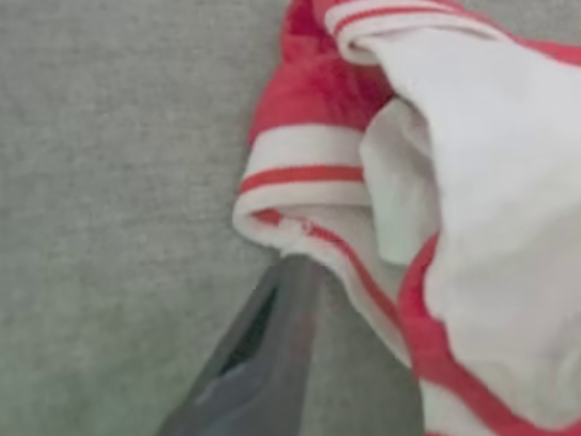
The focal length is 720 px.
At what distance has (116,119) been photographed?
15.3 centimetres

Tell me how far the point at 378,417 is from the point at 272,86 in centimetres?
7.4

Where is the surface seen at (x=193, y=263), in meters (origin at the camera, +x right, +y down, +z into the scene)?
(-0.018, 0.008, 0.143)

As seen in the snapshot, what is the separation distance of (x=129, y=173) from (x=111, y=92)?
2.0cm

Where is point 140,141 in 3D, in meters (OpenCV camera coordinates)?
(-0.029, -0.016, 0.152)

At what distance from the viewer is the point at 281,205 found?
14.5cm

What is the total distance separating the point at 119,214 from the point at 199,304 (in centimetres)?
2.3

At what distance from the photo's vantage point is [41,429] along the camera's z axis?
0.127 meters

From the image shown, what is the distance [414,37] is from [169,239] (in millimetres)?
61

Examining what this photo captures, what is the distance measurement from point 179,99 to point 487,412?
0.302 ft

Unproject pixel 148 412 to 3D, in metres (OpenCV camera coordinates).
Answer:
(-0.023, 0.033, 0.131)

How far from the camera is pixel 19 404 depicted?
0.127 metres

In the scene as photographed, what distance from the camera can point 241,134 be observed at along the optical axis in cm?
15.9

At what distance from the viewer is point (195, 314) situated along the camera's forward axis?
0.139 meters

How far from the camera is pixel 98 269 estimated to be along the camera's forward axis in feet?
0.456

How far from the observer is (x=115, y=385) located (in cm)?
13.2

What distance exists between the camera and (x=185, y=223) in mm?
147
